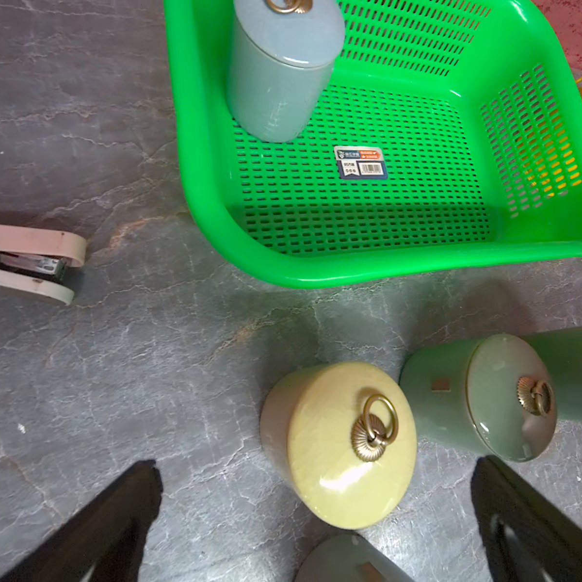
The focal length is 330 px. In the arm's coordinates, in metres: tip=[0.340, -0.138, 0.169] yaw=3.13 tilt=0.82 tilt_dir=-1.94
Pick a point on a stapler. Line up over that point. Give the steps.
Stapler: at (17, 259)
Spot straight below the gripper: (239, 424)
Gap right in the picture ≈ -0.141 m
Gap up in the picture ≈ 0.094 m
Picture right, in the arm's axes = (cos(yaw), sin(yaw)) = (cos(3.13), sin(3.13)) = (-1.000, 0.012)
Picture up, in the arm's axes = (-sin(yaw), cos(yaw)) = (-0.012, -1.000)
Move = gap right × picture right + gap up × picture up = -0.141 × (-1.000, 0.012) + 0.094 × (-0.012, -1.000) = (0.140, -0.096) m
Target = tip + move = (0.340, -0.138) + (0.140, -0.096) = (0.480, -0.234) m
Length of the move = √(0.140² + (-0.096)²) = 0.170 m
Lined up before the move (within 0.02 m)? 0.170 ≥ 0.02, so no
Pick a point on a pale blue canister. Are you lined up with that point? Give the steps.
Pale blue canister: at (288, 35)
Spot straight below the gripper: (239, 424)
Gap right in the picture ≈ 0.004 m
Gap up in the picture ≈ 0.234 m
Picture right, in the arm's axes = (cos(yaw), sin(yaw)) = (cos(3.13), sin(3.13)) = (-1.000, 0.012)
Picture up, in the arm's axes = (-sin(yaw), cos(yaw)) = (-0.012, -1.000)
Move = gap right × picture right + gap up × picture up = 0.004 × (-1.000, 0.012) + 0.234 × (-0.012, -1.000) = (-0.007, -0.234) m
Target = tip + move = (0.340, -0.138) + (-0.007, -0.234) = (0.333, -0.372) m
Length of the move = √((-0.007)² + (-0.234)²) = 0.234 m
Lined up (within 0.02 m)? 0.234 ≥ 0.02, so no
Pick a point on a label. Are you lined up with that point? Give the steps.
Label: at (360, 160)
Spot straight below the gripper: (239, 424)
Gap right in the picture ≈ 0.104 m
Gap up in the picture ≈ 0.229 m
Picture right, in the arm's axes = (cos(yaw), sin(yaw)) = (cos(3.13), sin(3.13)) = (-1.000, 0.012)
Picture up, in the arm's axes = (-sin(yaw), cos(yaw)) = (-0.012, -1.000)
Move = gap right × picture right + gap up × picture up = 0.104 × (-1.000, 0.012) + 0.229 × (-0.012, -1.000) = (-0.107, -0.228) m
Target = tip + move = (0.340, -0.138) + (-0.107, -0.228) = (0.233, -0.366) m
Length of the move = √((-0.107)² + (-0.228)²) = 0.252 m
Lined up (within 0.02 m)? 0.252 ≥ 0.02, so no
